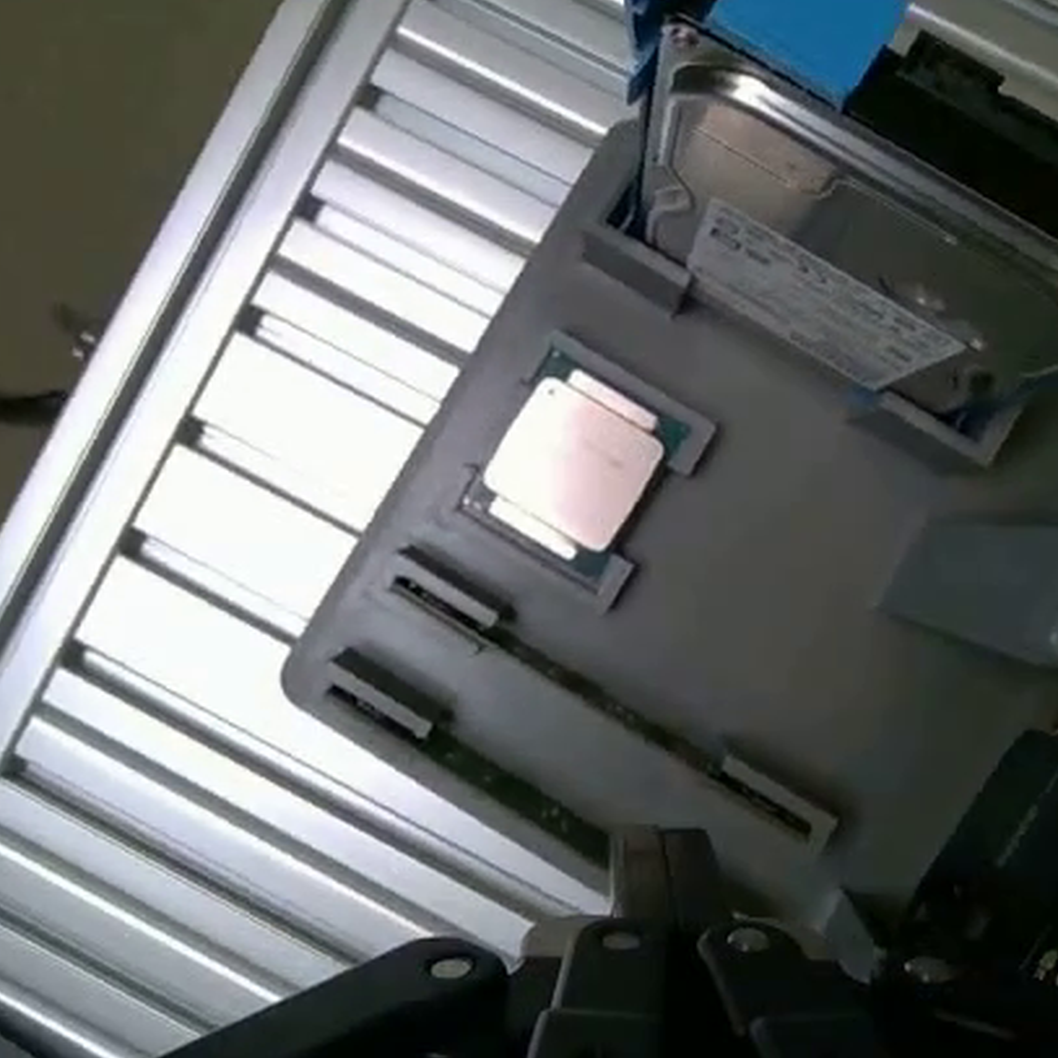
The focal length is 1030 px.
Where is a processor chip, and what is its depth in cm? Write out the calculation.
Pixel: (573, 461)
Edge pixels: (514, 419), (640, 498)
Apparent size = √((640 - 514)² + (498 - 419)²) = 149 px
Physical size ≈ 4.3 cm
Distance from the camera = focal length × physical size / apparent size = 1030 × 4.3 / 149 = 29.7 cm
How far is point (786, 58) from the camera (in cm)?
15.7
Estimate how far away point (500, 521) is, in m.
0.300
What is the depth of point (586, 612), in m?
0.307
